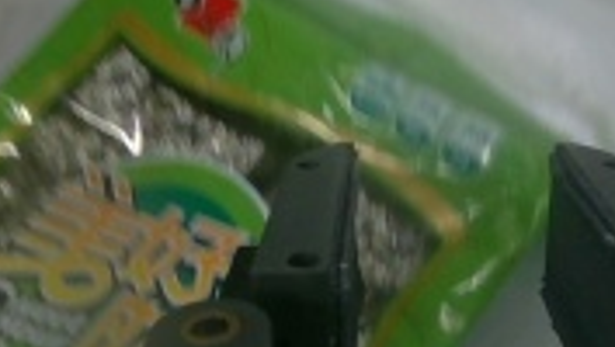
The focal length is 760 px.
Input: Does pixel 33,209 lie beyond 400 millimetres of the camera? Format: JSON
Output: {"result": false}
Input: Roughly how far is pixel 95,147 from the packet at 53,248 in the actual scene, in millimeters? Format: JSON
Output: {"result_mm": 20}
Input: camera to the packet at 53,248 distance pls
Report lengths in millimeters. Format: JSON
Output: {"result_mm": 142}
Input: Has pixel 22,324 got more than 80 millimetres of space between it and the camera? Format: JSON
Output: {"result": true}
Input: Looking at this photo, what's the depth of pixel 422,282, in millimeters? Format: JSON
Output: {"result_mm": 129}
Input: Is pixel 484,154 out past 240 millimetres from the camera? Format: JSON
Output: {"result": false}
